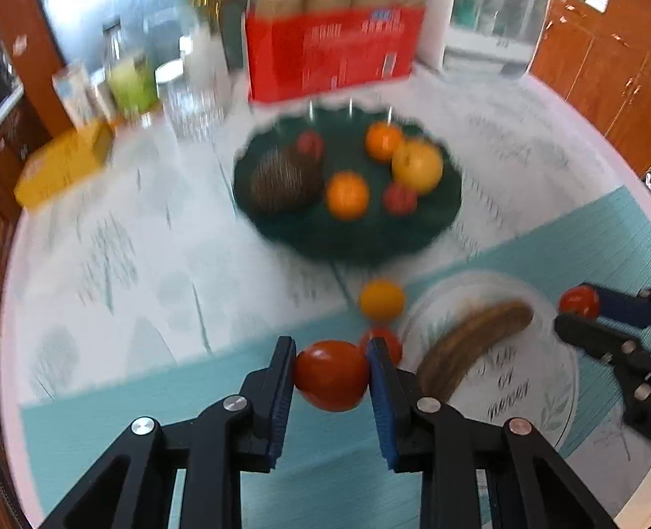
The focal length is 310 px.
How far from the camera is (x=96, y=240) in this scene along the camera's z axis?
29.5 cm

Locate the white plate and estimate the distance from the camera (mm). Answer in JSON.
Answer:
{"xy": [527, 395], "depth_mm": 212}

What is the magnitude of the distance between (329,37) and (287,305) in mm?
343

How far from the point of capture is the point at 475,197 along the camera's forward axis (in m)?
0.321

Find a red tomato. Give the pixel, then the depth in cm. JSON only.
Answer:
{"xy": [331, 375], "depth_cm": 10.3}

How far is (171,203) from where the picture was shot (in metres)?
0.317

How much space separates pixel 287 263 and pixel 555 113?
63.2 centimetres

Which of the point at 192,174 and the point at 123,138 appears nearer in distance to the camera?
the point at 192,174

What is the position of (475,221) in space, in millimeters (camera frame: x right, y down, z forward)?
(162, -47, 304)

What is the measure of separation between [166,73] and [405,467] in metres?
0.556

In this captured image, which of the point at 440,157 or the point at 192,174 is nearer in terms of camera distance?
the point at 440,157

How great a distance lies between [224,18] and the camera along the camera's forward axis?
0.410 m

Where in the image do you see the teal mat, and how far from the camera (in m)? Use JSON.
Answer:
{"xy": [99, 422], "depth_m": 0.198}

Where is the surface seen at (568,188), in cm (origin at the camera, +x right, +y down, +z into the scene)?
(36.0, -11.4, 33.9)

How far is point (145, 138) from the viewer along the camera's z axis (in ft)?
1.274

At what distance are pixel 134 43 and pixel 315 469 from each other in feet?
1.925

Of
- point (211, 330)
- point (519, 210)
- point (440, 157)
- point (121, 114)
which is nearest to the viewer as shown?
point (211, 330)

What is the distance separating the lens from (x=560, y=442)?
0.609 feet

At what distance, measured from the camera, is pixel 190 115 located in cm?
34.6

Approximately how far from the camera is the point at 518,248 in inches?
11.30
